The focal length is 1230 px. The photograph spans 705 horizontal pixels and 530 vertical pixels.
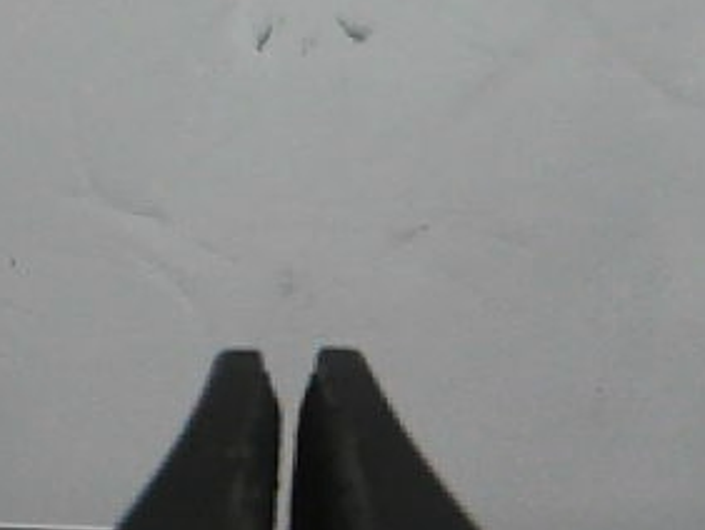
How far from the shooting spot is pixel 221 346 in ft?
0.84

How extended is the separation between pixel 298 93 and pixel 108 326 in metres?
0.06

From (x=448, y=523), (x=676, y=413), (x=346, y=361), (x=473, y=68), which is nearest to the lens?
(x=448, y=523)

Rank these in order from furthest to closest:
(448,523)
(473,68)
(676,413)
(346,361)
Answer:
1. (676,413)
2. (473,68)
3. (346,361)
4. (448,523)

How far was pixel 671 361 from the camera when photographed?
0.27 m

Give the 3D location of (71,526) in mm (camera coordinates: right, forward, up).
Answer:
(-61, 275, -55)

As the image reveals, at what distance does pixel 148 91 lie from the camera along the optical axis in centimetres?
23.5

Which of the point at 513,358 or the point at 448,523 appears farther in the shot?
the point at 513,358

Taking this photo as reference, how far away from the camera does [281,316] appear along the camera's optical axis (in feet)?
0.84

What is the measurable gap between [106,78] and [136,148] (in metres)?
0.02

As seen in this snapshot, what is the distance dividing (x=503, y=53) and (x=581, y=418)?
85 millimetres

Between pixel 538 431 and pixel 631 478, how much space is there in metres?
0.03

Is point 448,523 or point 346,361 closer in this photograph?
point 448,523

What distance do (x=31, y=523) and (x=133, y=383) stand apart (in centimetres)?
4.1

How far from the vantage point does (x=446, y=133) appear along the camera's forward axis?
24.5cm

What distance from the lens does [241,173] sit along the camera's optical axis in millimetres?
244

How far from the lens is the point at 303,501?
104mm

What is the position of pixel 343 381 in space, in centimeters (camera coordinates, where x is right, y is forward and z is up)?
(-0.1, 10.7, -1.0)

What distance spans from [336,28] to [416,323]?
0.215ft

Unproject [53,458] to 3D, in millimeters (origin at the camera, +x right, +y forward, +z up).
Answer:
(-63, 264, -40)

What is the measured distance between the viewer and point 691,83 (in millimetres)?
243

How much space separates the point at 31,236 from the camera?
244 millimetres

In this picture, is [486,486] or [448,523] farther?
[486,486]
